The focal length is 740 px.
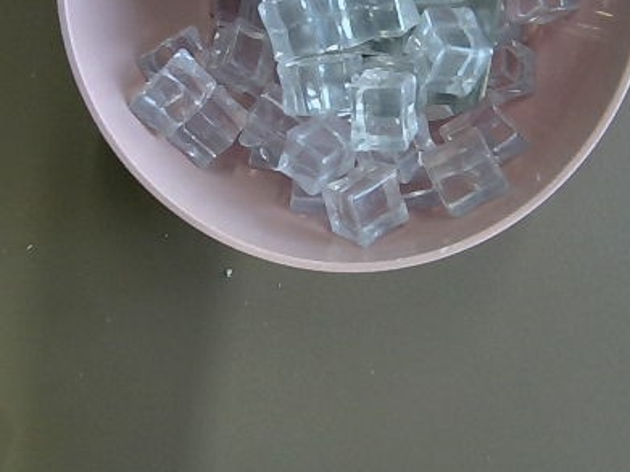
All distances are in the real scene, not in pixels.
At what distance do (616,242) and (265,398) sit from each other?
0.184 meters

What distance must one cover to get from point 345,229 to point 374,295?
0.286ft

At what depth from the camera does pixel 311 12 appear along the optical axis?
25.8 cm

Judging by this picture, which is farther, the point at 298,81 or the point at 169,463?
the point at 169,463

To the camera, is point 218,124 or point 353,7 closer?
point 353,7

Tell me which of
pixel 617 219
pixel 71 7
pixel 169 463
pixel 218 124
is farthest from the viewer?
pixel 169 463

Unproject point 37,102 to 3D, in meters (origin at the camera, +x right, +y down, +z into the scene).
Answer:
(-0.134, -0.064, 0.351)

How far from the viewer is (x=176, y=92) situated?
11.05 inches

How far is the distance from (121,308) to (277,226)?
119 mm

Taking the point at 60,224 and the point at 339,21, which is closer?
the point at 339,21

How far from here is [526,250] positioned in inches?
14.11

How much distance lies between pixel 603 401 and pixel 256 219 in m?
0.199

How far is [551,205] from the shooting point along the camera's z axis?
1.163 feet

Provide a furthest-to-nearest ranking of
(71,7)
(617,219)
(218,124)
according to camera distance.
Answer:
(617,219) → (218,124) → (71,7)

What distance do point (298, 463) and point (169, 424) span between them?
0.219 ft

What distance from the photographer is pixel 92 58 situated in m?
0.263

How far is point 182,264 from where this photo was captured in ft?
1.191

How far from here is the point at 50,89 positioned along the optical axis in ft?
1.146

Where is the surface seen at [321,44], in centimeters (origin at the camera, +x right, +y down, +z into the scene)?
(0.2, -6.8, 26.1)

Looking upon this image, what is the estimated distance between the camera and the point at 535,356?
0.367 metres

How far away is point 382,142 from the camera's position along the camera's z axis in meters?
0.265

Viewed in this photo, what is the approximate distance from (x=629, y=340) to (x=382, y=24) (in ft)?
0.679

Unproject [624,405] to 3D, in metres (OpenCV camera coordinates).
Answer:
(0.148, 0.080, 0.370)
